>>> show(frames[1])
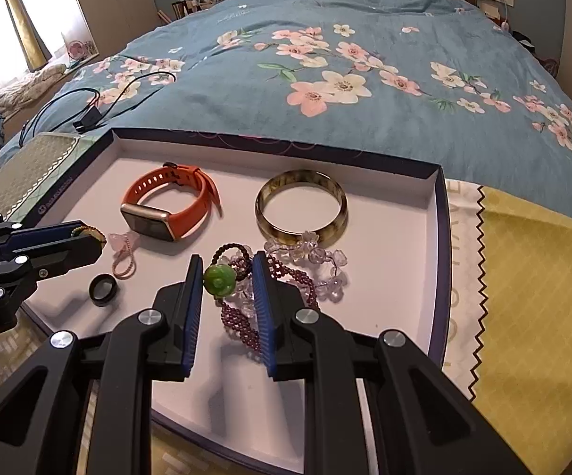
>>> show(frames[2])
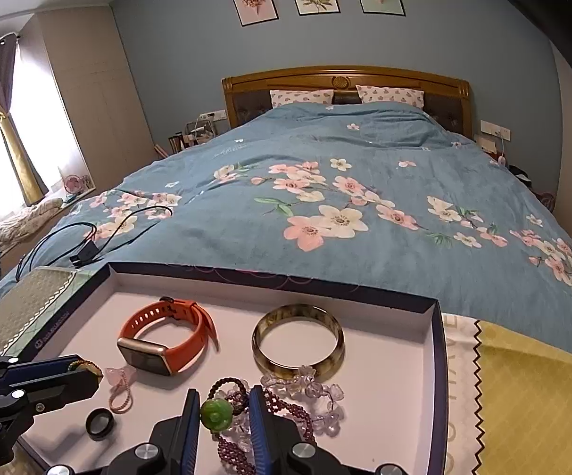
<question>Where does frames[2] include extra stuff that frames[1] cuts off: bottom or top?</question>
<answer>top</answer>
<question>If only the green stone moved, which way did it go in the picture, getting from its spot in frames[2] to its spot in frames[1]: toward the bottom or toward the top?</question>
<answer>toward the top</answer>
